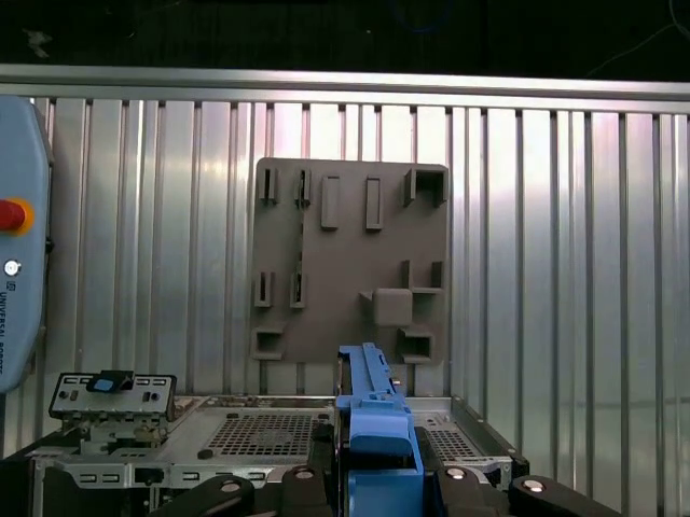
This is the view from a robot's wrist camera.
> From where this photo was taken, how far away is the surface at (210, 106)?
Approximately 0.465 m.
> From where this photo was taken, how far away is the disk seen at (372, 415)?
Approximately 0.127 m.
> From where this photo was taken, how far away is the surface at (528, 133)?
Approximately 0.477 m.
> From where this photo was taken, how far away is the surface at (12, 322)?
Approximately 0.409 m.
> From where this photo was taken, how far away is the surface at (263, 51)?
Approximately 1.304 m.
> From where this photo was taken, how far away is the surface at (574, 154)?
Approximately 0.478 m.
